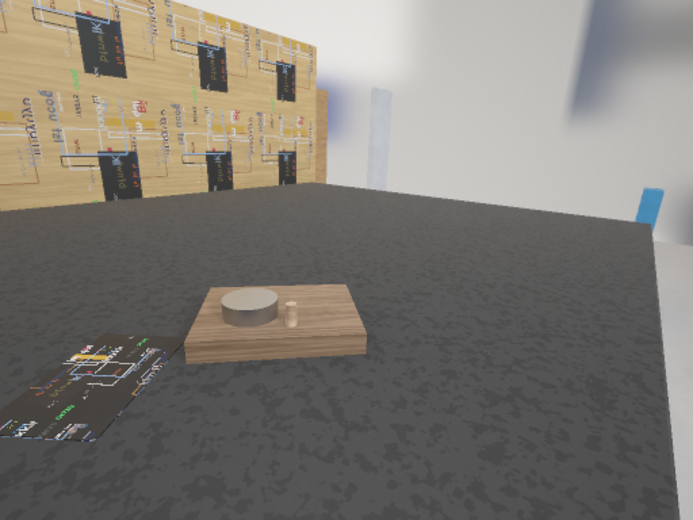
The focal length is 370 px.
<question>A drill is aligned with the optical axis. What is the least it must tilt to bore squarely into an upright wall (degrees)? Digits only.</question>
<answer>18</answer>
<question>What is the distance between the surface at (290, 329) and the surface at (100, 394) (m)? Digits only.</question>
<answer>0.099</answer>
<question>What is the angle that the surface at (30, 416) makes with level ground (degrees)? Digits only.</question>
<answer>0</answer>
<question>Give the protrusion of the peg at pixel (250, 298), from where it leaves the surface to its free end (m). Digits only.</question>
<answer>0.011</answer>
